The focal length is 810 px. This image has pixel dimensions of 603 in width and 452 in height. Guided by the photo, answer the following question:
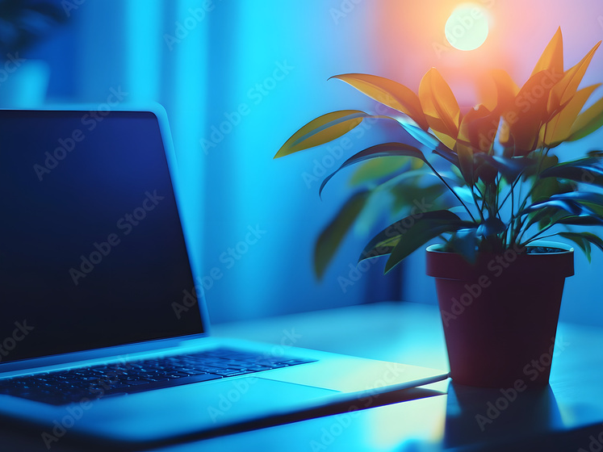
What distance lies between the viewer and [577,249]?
1.37 m

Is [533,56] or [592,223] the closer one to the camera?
[592,223]

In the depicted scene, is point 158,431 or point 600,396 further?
point 600,396

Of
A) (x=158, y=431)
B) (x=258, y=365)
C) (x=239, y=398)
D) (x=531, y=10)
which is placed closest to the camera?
(x=158, y=431)

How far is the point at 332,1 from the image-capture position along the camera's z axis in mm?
1468

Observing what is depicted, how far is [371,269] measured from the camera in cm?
159

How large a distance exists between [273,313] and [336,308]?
155 mm

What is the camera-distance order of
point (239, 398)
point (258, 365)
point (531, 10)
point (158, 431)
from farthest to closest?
1. point (531, 10)
2. point (258, 365)
3. point (239, 398)
4. point (158, 431)

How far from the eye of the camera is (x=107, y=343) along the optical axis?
0.93 meters

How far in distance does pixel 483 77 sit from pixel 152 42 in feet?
1.77

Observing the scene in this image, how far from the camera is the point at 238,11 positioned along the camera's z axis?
4.26ft

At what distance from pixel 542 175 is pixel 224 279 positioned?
639 millimetres

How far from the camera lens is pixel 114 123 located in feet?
3.34

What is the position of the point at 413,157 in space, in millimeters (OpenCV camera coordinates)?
(129, -78, 930)

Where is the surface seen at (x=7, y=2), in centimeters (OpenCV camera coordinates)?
(-38, -29, 103)

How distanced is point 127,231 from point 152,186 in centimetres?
7

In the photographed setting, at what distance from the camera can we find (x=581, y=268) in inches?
53.6

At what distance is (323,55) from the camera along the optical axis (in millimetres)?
1453

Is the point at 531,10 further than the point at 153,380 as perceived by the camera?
Yes

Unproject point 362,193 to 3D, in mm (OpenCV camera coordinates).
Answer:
(63, -34, 849)

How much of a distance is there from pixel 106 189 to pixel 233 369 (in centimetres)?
30

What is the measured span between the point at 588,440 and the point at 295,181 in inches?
32.2

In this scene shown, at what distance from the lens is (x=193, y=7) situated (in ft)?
4.06
